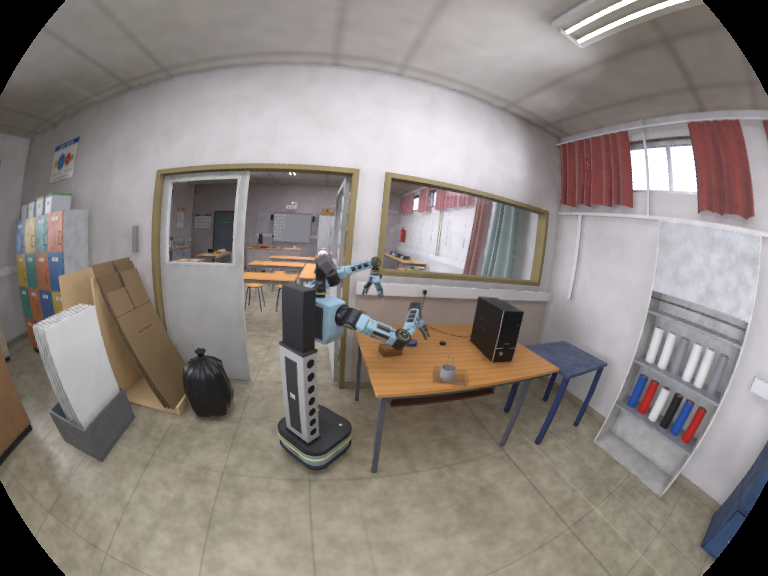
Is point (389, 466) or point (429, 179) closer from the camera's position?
point (389, 466)

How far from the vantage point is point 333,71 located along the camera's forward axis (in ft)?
5.795

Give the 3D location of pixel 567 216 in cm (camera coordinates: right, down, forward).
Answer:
(221.5, -86.3, 249.6)

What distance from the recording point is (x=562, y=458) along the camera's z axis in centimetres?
145.1

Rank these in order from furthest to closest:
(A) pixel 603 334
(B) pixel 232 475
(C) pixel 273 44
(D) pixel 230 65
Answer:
(A) pixel 603 334 → (D) pixel 230 65 → (C) pixel 273 44 → (B) pixel 232 475

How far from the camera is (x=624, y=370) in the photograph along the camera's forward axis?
1.650 m

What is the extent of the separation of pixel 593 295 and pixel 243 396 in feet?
12.127

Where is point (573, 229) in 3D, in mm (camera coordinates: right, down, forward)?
(2225, -687, 2419)

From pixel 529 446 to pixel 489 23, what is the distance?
325.6cm

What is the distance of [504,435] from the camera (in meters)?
1.698

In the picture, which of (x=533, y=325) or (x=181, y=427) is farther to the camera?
(x=533, y=325)

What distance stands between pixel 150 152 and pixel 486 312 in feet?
10.999

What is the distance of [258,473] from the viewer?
4.138 feet

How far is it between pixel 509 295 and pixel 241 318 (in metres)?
2.750

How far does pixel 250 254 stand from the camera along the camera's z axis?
7110 millimetres

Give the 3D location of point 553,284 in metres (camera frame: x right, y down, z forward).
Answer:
(2.114, -0.044, 2.752)

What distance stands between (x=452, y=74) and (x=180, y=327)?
357.7 centimetres

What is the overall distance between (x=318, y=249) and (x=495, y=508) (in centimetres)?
841.2

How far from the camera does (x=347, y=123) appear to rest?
192.8 cm

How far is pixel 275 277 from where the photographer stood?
3.818 metres

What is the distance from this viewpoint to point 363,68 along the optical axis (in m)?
1.806

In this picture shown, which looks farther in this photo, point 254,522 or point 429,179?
point 429,179

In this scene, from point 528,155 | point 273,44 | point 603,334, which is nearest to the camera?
point 273,44
